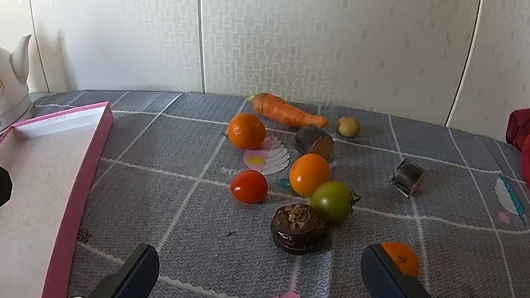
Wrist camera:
As seen in the frame, should the small yellowish fruit at (x=348, y=126) be carried up or down to reach the dark mangosteen?
Answer:
Down
From this view, does the dark mangosteen appear narrower than 2 cm? (Y/N)
Answer:
N
Seen from the wrist camera, is moving the green tomato at (x=331, y=200) toward the red tomato at (x=249, y=186) a move to the right or to the left?
Answer:
Left
As the camera sees it, how much left or right, up or down, and forward or back does the small yellowish fruit at (x=348, y=126) need to travel to get to the red tomato at (x=249, y=186)?
Answer:
11.6 cm to the left; 6.6 cm down; 8.5 cm back
Is the red tomato at (x=249, y=186) narrow enough to go between the gripper's fingers at their full opening of 2 cm? (Y/N)
Answer:
N
